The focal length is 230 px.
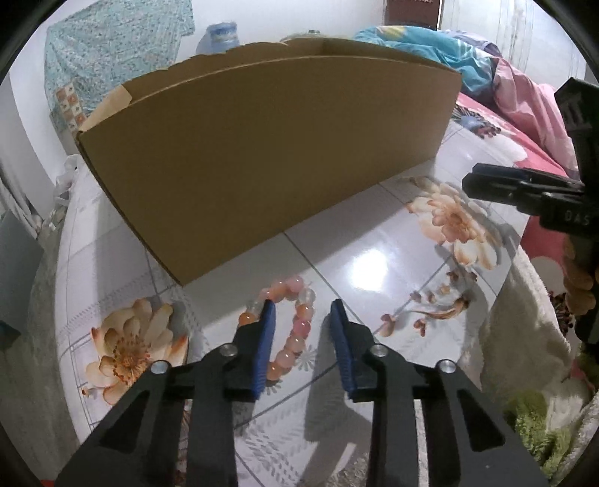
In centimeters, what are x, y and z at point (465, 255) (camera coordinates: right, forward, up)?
(12.8, 14.6, -0.2)

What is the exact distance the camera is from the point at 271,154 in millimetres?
102

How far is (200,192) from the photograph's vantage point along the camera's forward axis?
95 millimetres

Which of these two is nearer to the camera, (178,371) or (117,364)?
(178,371)

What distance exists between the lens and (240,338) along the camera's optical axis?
0.284ft

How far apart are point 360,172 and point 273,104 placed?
0.312ft

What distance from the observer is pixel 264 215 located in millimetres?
134

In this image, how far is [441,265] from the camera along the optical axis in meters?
0.141

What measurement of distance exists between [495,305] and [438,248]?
0.065m

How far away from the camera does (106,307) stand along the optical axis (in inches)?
4.72

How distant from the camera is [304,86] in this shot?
81mm

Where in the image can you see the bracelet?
[295, 330]

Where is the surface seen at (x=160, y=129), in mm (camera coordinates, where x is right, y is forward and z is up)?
(-50, 62, 44)

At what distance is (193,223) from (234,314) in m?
0.055

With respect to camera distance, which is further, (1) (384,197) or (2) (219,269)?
(1) (384,197)

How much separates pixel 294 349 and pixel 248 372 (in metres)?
0.048

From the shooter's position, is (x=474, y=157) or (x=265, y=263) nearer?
(x=265, y=263)

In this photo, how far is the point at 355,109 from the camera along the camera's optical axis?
0.348 ft
